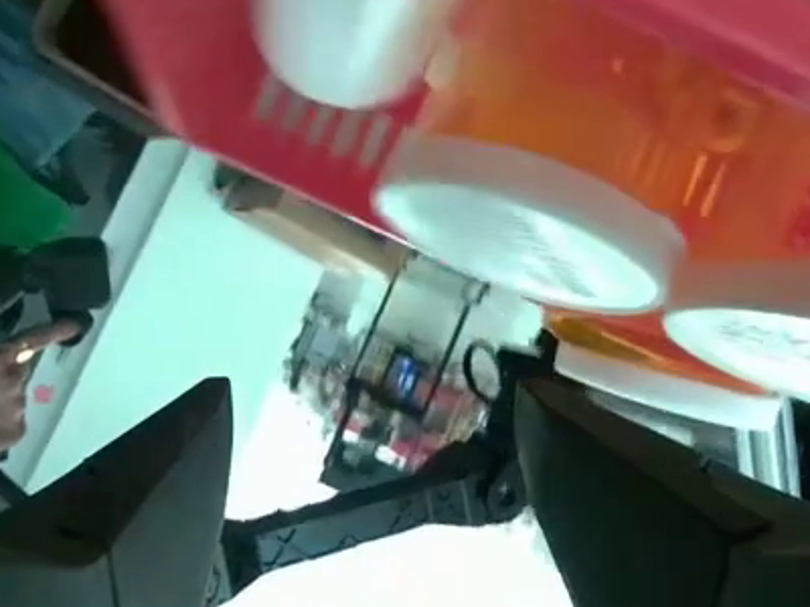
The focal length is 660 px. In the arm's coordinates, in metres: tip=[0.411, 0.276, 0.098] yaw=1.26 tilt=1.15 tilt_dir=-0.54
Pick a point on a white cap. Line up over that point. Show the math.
White cap: at (509, 215)
Where the gripper would land: (458, 255)
Error right in the image ≈ 0.000 m
Error up in the image ≈ 0.026 m
Image right, in the arm's axes = (cos(yaw), sin(yaw)) = (cos(1.26), sin(1.26)) = (0.306, 0.952)
Image up, in the arm's axes = (-sin(yaw), cos(yaw)) = (-0.952, 0.306)
Move = error right · image right + error up · image up = 0.000 · (0.306, 0.952) + 0.026 · (-0.952, 0.306) = (-0.025, 0.008) m
Target = tip + move = (0.411, 0.276) + (-0.025, 0.008) = (0.386, 0.284) m
Length of the move = √((-0.025)² + 0.008²) = 0.026 m
Lined up already (within 0.02 m)? 0.026 ≥ 0.02, so no
